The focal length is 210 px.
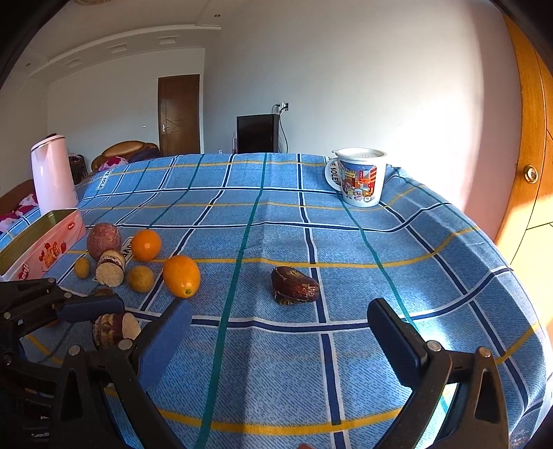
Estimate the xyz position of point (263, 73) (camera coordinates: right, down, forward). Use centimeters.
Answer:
(-16.1, -166.1, 165.9)

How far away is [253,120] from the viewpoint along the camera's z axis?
171.3 cm

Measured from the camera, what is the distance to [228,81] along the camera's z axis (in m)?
2.375

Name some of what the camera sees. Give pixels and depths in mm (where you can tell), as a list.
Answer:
- yellow-brown ball [141, 278]: 161 mm
- chocolate-coated cake roll [112, 328]: 99 mm
- purple passion fruit [104, 240]: 183 mm
- pink tin box [41, 242]
- oval orange fruit [181, 275]: 160 mm
- dark wrinkled fruit [294, 286]: 157 mm

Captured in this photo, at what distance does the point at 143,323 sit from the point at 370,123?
128.0cm

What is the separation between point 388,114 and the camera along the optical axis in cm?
87.5

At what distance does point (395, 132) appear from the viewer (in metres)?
0.888

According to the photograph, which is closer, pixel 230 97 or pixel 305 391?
pixel 305 391

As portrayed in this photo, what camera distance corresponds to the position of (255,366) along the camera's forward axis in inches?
4.52

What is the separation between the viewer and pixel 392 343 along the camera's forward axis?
0.074 m

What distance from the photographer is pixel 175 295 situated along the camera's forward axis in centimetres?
16.2

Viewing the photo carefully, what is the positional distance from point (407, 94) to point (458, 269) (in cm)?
103.7

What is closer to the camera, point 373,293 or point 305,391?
point 305,391

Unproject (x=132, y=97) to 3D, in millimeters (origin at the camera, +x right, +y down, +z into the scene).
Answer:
(-2817, -2703, 2660)

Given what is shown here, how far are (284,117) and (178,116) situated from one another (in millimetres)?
3164

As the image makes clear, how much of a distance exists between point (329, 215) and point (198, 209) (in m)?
0.212

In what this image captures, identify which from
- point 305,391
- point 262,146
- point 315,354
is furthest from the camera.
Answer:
point 262,146

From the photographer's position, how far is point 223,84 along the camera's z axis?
2530 millimetres
